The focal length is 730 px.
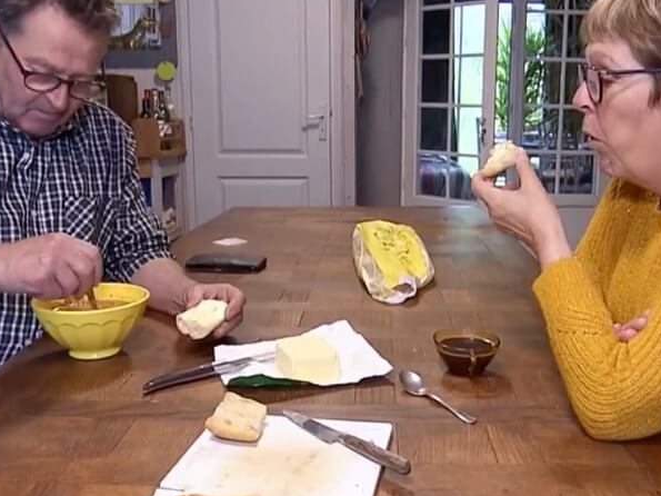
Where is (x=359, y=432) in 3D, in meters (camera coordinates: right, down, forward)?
(0.03, 0.19, 0.77)

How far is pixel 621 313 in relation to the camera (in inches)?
40.6

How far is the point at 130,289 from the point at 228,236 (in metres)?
0.67

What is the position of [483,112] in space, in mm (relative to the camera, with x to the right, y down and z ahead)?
(832, -732, 3947)

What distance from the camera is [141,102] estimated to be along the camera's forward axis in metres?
4.08

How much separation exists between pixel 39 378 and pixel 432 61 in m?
3.69

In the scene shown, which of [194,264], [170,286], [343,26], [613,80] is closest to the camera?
[613,80]

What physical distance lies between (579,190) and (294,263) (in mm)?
3475

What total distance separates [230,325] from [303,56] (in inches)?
124

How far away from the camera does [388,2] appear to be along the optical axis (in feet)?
14.1

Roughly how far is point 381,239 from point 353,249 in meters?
0.18

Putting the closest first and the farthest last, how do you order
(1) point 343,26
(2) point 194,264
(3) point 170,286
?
(3) point 170,286
(2) point 194,264
(1) point 343,26

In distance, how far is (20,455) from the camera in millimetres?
727

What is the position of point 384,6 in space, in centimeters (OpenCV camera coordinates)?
(32, -142, 430)

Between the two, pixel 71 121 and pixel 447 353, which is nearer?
pixel 447 353

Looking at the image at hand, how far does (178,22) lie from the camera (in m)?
4.03

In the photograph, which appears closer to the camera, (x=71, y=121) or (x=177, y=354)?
(x=177, y=354)

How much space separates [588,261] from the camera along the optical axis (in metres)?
1.19

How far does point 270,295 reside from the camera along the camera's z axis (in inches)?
50.3

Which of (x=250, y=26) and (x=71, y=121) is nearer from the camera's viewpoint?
(x=71, y=121)

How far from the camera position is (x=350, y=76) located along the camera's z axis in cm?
401

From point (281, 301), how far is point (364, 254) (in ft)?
0.66

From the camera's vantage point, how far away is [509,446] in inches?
29.1
